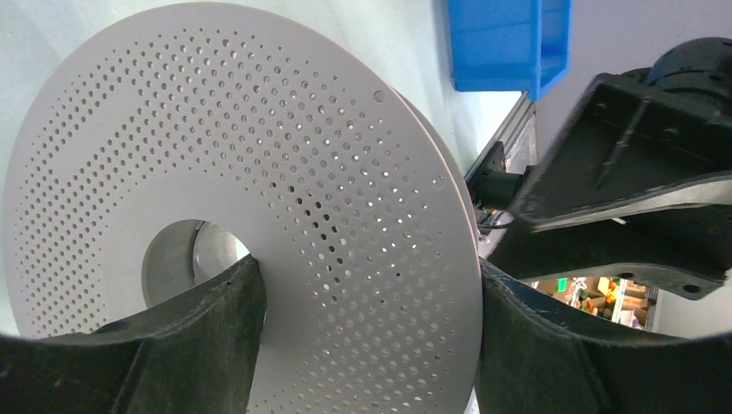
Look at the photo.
Is the perforated flange located at (209, 118) at a distance of less than 3 cm from the tips of the gripper fingers?
no
Is the blue bin located at (509, 34) sitting left or right of the fingertips?
right
How far in front of the tool tip does the blue bin located at (509, 34) sit along the gripper's pointing direction, ignoring sideways offset? (in cm)
35.3 cm
